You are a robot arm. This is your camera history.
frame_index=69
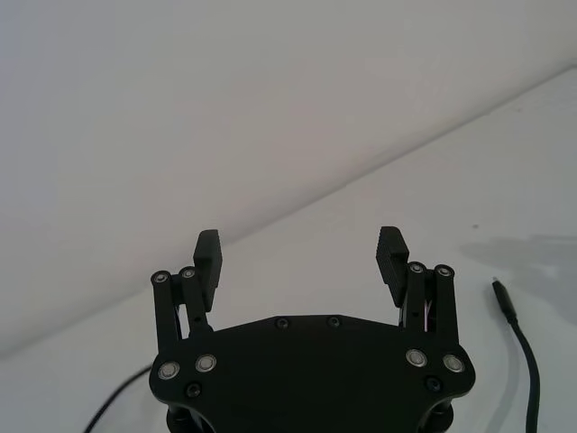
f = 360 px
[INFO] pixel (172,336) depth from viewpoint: 0.128 meters
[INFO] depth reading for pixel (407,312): 0.136 meters
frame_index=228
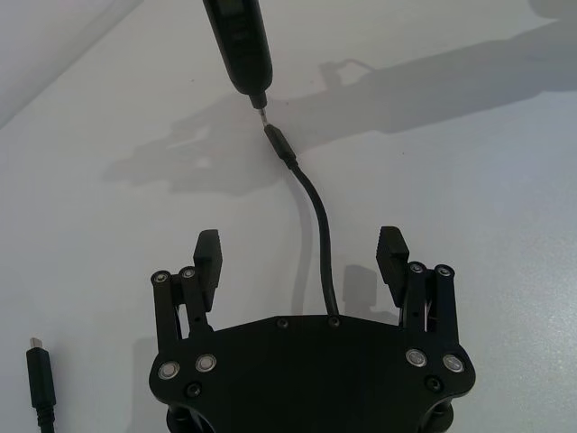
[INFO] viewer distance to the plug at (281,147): 0.241 meters
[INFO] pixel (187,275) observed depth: 0.145 meters
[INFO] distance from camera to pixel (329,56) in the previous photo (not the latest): 0.451 meters
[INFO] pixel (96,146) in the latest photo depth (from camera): 0.298 meters
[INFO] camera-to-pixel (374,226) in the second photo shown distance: 0.204 meters
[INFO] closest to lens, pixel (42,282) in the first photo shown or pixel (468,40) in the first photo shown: pixel (42,282) in the first photo shown
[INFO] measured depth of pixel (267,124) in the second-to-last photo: 0.437 meters
